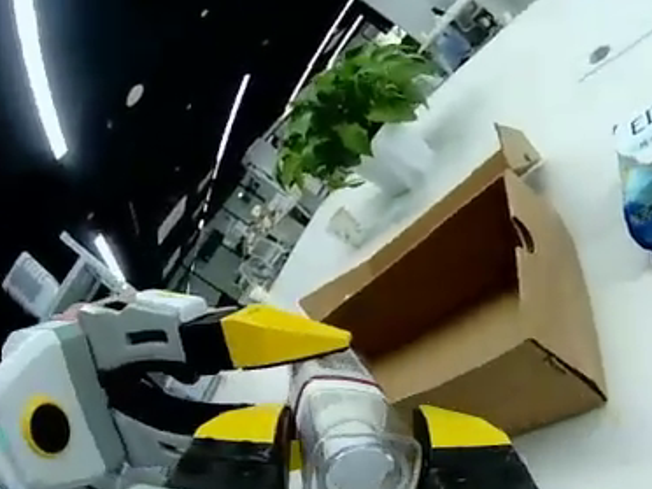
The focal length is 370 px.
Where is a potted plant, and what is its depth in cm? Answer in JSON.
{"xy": [344, 128], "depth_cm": 63.0}
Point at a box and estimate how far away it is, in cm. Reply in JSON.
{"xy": [465, 316], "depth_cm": 34.5}
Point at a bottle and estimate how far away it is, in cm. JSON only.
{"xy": [360, 453], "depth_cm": 8.2}
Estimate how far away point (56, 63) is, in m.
1.670
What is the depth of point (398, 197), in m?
0.806
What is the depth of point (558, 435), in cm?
17.9
